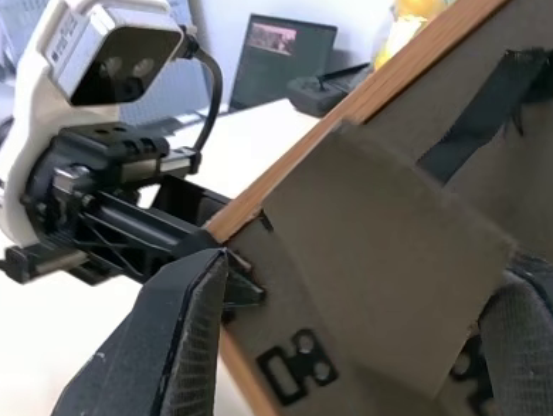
### depth of the spot at pixel [19, 80]
(Unit: m) Just the number.
0.212

### Estimate depth: the spot at pixel [506, 29]. (Unit: m) Just the number.
0.121

### The spot at pixel [206, 239] to the spot at pixel [316, 337], how far (m)? Just the number.
0.043

### I need to know which of the spot at pixel [180, 405] and the spot at pixel [316, 337] is farther from the camera.
spot at pixel [316, 337]

